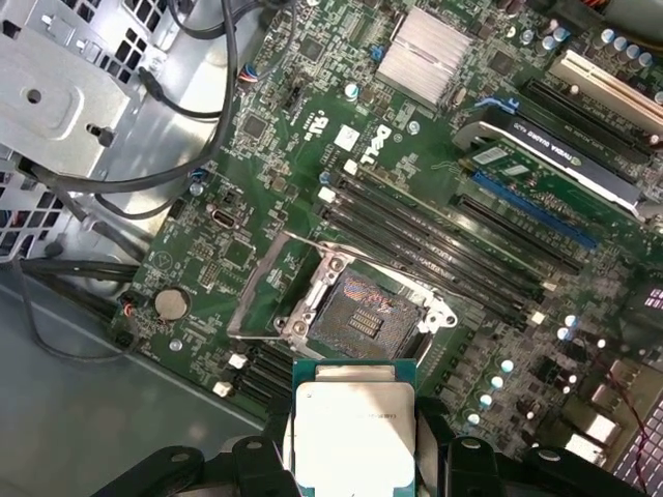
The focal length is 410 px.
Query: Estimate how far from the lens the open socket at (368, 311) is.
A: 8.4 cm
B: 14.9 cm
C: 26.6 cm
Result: C
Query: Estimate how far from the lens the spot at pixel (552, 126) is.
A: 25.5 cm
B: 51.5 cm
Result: A
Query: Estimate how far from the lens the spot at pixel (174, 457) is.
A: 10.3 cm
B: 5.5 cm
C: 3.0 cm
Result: A
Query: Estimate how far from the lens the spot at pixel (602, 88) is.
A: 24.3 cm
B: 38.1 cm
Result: A
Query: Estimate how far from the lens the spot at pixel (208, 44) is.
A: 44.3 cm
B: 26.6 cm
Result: B
